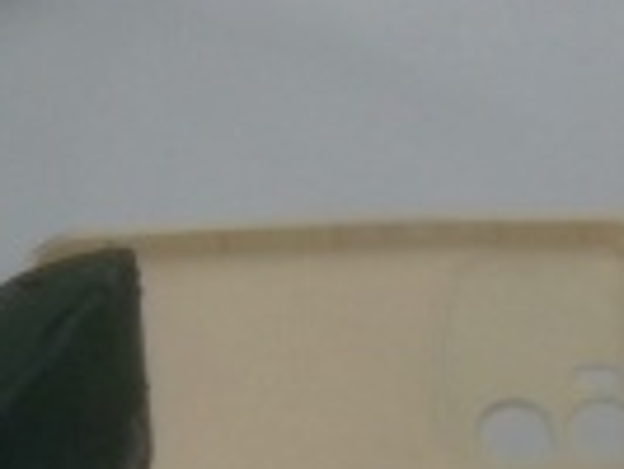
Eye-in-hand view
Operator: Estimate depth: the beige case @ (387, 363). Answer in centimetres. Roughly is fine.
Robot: approx. 25 centimetres
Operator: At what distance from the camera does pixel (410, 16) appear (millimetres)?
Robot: approx. 352 millimetres
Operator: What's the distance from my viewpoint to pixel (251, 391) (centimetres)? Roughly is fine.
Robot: approx. 25 centimetres
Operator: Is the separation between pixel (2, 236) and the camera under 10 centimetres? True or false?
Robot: false
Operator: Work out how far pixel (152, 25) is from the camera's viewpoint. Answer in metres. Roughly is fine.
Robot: approx. 0.37 metres
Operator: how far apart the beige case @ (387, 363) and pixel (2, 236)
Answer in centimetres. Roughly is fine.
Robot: approx. 12 centimetres
